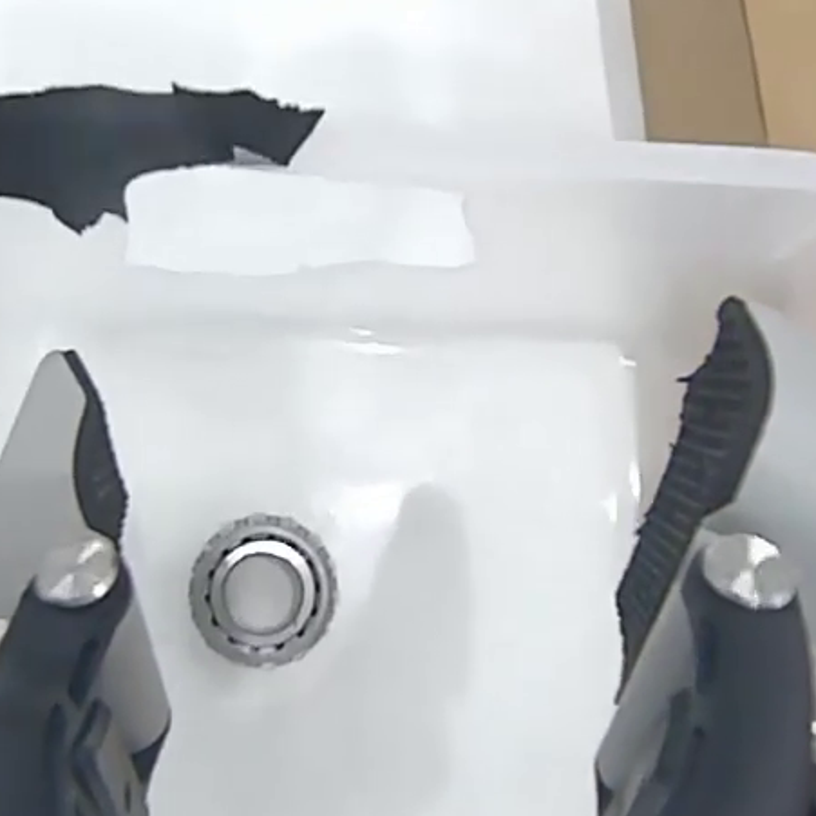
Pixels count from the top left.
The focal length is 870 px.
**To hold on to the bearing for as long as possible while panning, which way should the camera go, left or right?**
Left

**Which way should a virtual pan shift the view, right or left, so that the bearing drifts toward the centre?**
Left

